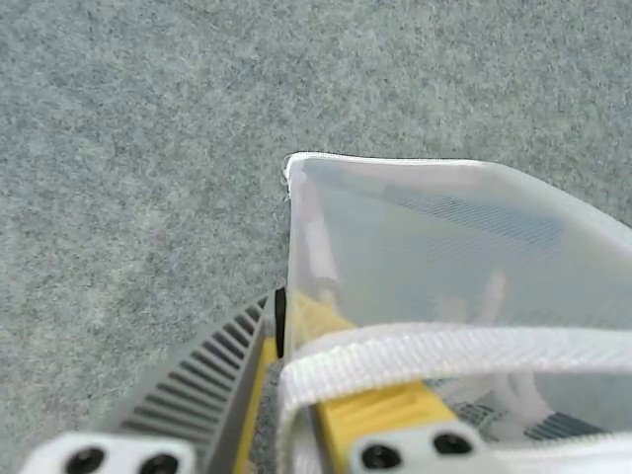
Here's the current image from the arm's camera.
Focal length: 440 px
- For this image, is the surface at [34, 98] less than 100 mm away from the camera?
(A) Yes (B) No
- (B)
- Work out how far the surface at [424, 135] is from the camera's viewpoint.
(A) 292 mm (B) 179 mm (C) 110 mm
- (A)
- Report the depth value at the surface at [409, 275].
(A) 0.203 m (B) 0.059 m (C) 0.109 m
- (A)
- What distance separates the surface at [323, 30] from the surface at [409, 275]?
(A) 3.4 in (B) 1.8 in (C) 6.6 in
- (C)
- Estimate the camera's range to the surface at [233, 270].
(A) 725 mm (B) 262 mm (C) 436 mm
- (B)
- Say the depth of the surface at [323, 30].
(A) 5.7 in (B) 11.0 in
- (B)
